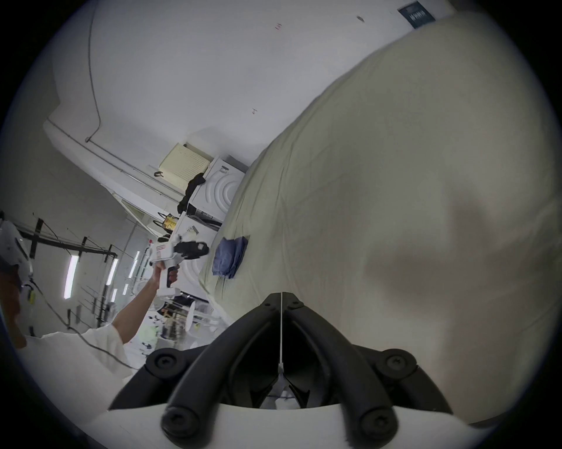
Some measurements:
1. What distance is the spot at (167, 137) from the camera at? In meters, please.
~1.49 metres
2. What distance is the spot at (406, 205) from the camera at? In meters, please.
~0.16 metres
3. What distance is the spot at (190, 148) from the camera at? In meters, please.
~1.61 metres
